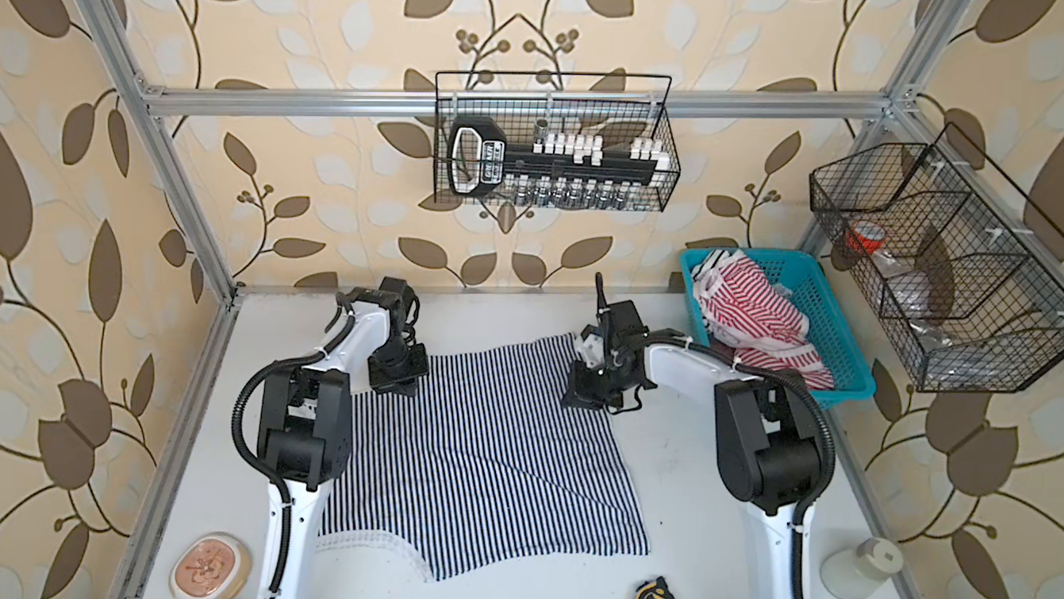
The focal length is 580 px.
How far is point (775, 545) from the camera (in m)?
0.617
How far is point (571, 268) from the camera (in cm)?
120.8
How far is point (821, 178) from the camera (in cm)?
86.7
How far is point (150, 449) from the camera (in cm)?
100.0
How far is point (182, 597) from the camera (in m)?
0.820
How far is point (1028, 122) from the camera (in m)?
0.718
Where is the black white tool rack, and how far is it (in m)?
(551, 171), 0.858 m
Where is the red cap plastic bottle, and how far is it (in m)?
(862, 233), 0.895 m
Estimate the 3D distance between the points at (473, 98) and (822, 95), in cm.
55.7
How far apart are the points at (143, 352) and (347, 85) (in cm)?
55.9
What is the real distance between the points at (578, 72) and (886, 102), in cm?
49.0
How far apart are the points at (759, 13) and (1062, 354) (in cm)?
57.7
